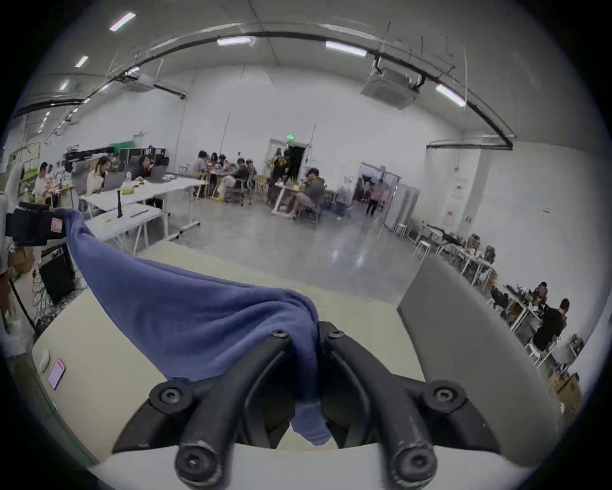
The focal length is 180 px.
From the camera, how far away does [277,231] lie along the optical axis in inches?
131.82

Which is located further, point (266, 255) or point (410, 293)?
point (266, 255)

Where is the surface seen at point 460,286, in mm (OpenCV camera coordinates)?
(775, 207, 680)

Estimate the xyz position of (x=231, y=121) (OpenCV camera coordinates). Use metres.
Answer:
(-2.900, -4.785, 5.589)

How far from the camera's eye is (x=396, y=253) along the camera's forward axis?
4.027 meters

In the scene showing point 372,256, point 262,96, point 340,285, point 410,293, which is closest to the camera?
point 410,293

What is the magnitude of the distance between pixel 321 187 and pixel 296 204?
2.332ft

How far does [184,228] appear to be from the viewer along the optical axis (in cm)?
239.1

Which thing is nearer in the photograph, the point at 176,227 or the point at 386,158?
the point at 176,227

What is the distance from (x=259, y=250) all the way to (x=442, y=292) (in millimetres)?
2268

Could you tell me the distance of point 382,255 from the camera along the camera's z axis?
3682mm

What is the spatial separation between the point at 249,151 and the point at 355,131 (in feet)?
12.938

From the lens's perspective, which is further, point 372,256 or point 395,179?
point 395,179

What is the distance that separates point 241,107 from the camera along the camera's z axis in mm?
5356

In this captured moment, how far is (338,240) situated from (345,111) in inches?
193.23

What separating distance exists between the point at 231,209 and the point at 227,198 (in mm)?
653

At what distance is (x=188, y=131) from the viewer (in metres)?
5.735

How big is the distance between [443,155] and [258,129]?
7.255 m

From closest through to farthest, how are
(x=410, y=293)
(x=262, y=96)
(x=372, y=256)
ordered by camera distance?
(x=410, y=293), (x=372, y=256), (x=262, y=96)

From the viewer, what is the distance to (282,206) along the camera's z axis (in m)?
4.697

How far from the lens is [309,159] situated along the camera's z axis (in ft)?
19.850

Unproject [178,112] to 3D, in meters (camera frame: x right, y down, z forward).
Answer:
(-5.725, -5.963, 5.326)

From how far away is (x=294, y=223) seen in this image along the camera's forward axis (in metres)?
4.047
